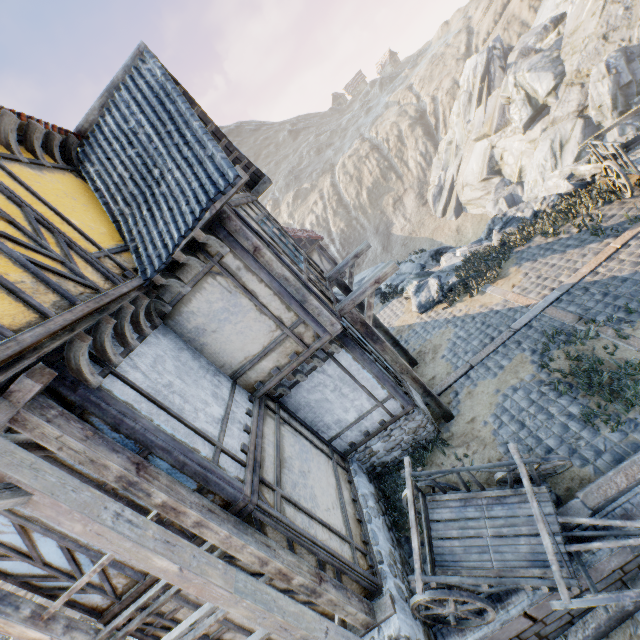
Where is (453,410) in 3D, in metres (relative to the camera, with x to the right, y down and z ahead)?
(3.35, 2.27, 8.03)

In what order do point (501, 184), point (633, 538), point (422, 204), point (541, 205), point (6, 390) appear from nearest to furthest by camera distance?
point (6, 390) → point (633, 538) → point (541, 205) → point (501, 184) → point (422, 204)

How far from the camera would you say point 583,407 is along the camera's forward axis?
588cm

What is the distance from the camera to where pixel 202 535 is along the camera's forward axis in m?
3.93

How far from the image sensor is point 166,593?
4410 millimetres

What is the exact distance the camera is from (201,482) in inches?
161

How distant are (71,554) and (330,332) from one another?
490cm

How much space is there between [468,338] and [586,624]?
6.13 meters

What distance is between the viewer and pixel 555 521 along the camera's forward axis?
473 cm

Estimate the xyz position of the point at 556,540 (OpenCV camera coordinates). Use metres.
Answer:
(3.40, 3.17, 4.60)

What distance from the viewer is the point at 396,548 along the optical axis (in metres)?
6.24

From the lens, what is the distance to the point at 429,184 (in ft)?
141

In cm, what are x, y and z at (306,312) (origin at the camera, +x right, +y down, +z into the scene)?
(-25, -14, 589)

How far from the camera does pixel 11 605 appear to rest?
13.4 ft

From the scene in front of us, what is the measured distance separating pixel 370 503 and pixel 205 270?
19.0ft

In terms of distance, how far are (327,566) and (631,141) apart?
13.1m

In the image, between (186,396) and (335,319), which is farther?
(335,319)

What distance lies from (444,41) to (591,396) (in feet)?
243

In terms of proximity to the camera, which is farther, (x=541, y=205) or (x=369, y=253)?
(x=369, y=253)

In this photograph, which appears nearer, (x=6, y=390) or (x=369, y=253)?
(x=6, y=390)

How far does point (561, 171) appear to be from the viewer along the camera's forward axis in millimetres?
11164

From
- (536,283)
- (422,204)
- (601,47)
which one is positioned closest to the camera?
(536,283)

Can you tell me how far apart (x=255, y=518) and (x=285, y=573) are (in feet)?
2.69
